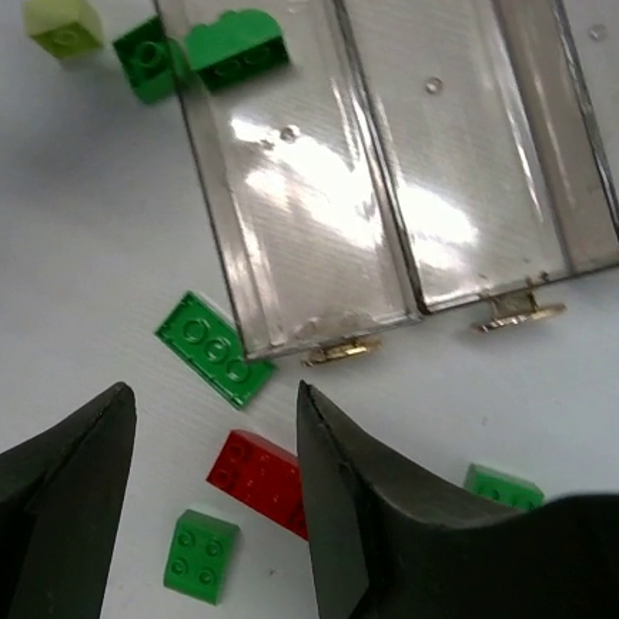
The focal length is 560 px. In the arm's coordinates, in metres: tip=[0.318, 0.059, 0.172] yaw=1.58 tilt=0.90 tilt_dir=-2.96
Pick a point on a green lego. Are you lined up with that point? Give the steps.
Green lego: pixel (196, 331)
Spot straight below the gripper: (290, 363)
Error right in the image ≈ -0.051 m
Error up in the image ≈ 0.017 m
Image right, in the arm's axes = (cos(yaw), sin(yaw)) = (cos(1.58), sin(1.58)) = (-0.009, 1.000)
Image up, in the arm's axes = (-sin(yaw), cos(yaw)) = (-1.000, -0.009)
Move = error right × image right + error up × image up = -0.051 × (-0.009, 1.000) + 0.017 × (-1.000, -0.009) = (-0.017, -0.051) m
Target = tip + move = (0.318, 0.059) + (-0.017, -0.051) = (0.301, 0.008) m
Length of the move = √((-0.017)² + (-0.051)²) = 0.054 m
Lined up (within 0.02 m)? 0.054 ≥ 0.02, so no
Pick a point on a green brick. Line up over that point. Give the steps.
Green brick: pixel (204, 538)
Spot straight below the gripper: (290, 363)
Error right in the image ≈ -0.044 m
Error up in the image ≈ -0.095 m
Image right, in the arm's axes = (cos(yaw), sin(yaw)) = (cos(1.58), sin(1.58)) = (-0.009, 1.000)
Image up, in the arm's axes = (-sin(yaw), cos(yaw)) = (-1.000, -0.009)
Move = error right × image right + error up × image up = -0.044 × (-0.009, 1.000) + (-0.095) × (-1.000, -0.009) = (0.095, -0.043) m
Target = tip + move = (0.318, 0.059) + (0.095, -0.043) = (0.413, 0.016) m
Length of the move = √(0.095² + (-0.043)²) = 0.104 m
Lined up already (within 0.02 m)? 0.104 ≥ 0.02, so no
